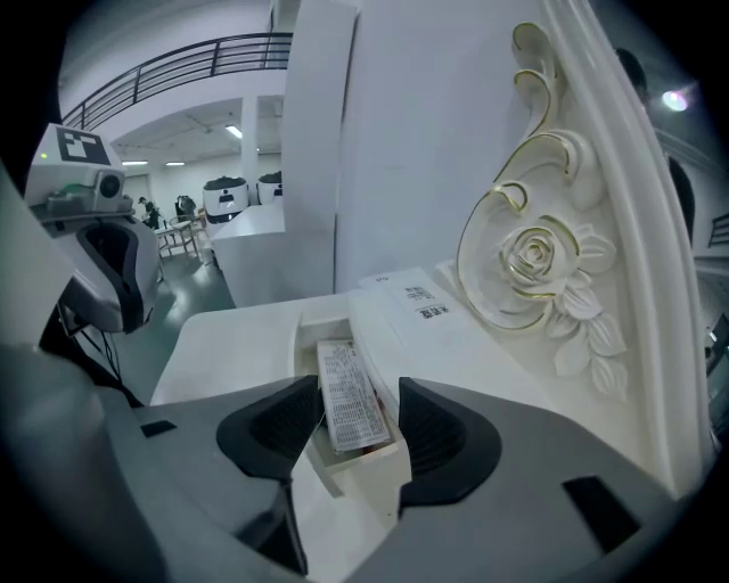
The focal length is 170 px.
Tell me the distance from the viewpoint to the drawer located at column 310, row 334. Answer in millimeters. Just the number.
191
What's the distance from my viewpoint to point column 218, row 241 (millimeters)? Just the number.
622
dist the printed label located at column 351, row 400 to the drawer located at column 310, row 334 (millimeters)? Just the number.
85
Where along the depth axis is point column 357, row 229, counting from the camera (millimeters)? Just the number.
568
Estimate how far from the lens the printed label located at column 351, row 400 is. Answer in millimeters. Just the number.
147
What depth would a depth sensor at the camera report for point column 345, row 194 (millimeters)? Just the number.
630
